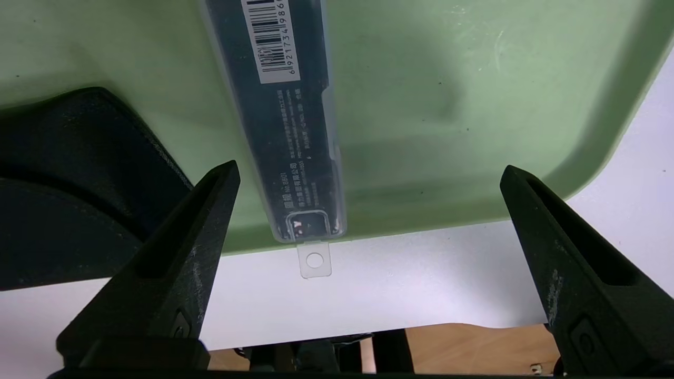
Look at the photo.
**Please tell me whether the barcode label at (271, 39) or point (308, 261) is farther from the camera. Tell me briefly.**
Point (308, 261), I'd say.

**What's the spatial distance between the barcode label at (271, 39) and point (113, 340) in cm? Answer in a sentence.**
It's about 8.6 centimetres.

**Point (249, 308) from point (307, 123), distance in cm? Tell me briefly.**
~16.4 centimetres

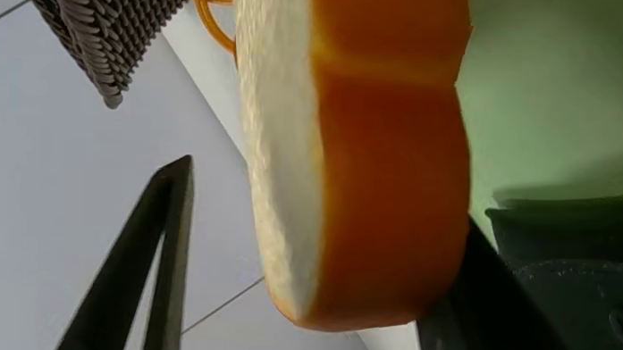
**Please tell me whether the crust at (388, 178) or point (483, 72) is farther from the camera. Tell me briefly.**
Point (483, 72), I'd say.

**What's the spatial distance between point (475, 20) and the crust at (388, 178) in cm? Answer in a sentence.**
It's about 12.5 centimetres.

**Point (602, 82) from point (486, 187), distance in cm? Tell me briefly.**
~8.0 centimetres

